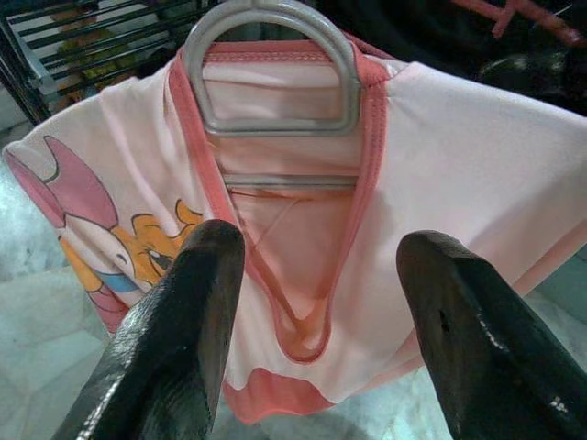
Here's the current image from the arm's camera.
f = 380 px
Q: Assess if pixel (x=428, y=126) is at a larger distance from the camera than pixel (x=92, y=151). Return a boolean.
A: False
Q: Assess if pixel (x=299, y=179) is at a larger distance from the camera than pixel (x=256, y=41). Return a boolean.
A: True
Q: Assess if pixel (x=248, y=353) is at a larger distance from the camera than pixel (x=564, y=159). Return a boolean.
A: True
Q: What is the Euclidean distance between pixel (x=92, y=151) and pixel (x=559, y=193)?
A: Approx. 256 mm
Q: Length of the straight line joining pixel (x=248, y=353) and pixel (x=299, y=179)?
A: Approx. 210 mm
